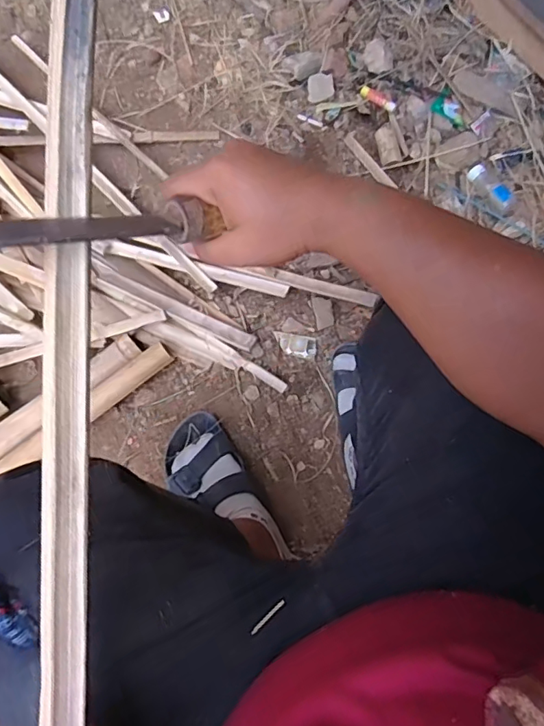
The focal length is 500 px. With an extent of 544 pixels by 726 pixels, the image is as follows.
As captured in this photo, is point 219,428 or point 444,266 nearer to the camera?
point 444,266

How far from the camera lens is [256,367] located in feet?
2.624

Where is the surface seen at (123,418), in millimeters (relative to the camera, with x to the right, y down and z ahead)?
(-237, 86, 841)

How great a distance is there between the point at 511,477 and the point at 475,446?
31 mm

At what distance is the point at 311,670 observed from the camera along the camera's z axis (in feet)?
1.124

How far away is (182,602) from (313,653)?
0.370 ft

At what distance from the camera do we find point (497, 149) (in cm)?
84.8

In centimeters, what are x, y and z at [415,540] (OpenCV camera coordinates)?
(11.1, 13.5, 38.9)

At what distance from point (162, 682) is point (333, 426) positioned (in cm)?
46.7

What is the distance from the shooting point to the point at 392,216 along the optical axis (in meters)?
0.305

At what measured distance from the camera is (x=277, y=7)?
960mm

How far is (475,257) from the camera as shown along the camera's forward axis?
0.968ft

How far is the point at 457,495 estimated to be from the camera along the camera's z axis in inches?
14.82

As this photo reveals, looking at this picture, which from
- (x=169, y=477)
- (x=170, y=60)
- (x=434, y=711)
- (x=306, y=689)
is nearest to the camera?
(x=434, y=711)

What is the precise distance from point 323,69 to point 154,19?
1.271 feet

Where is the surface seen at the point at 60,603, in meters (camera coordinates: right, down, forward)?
(-0.123, 0.140, 0.319)

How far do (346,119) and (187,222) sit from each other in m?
0.712

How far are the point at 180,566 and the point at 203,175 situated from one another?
0.988ft

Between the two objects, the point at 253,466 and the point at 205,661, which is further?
the point at 253,466

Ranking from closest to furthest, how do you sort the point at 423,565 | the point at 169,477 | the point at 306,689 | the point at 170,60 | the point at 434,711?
1. the point at 434,711
2. the point at 306,689
3. the point at 423,565
4. the point at 169,477
5. the point at 170,60

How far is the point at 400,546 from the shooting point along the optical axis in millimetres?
392

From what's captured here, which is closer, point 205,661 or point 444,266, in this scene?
point 444,266

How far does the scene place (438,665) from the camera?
297 mm
